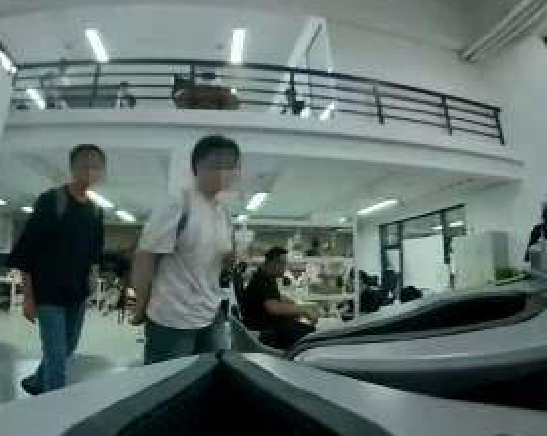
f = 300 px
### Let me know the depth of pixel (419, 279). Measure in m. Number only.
7.75

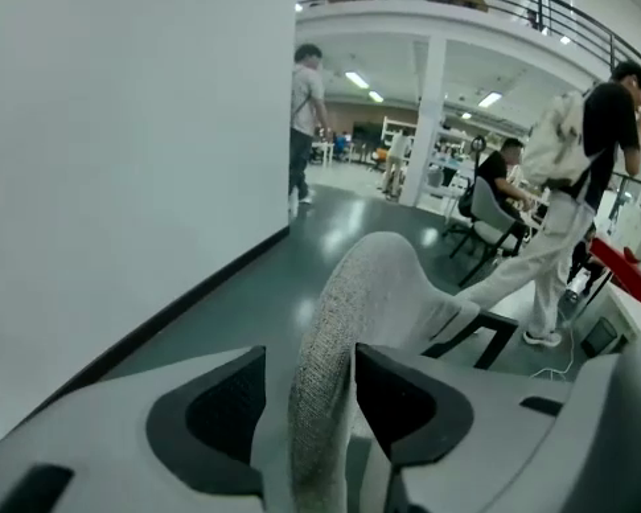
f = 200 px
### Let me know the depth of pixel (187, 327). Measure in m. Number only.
0.94

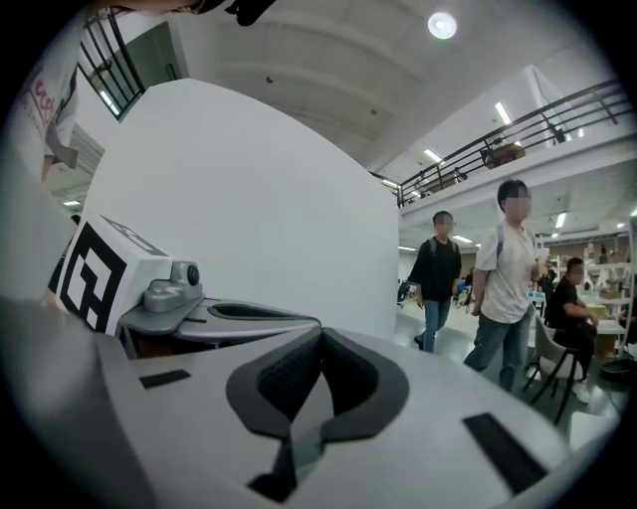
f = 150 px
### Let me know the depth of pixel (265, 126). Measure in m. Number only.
1.28

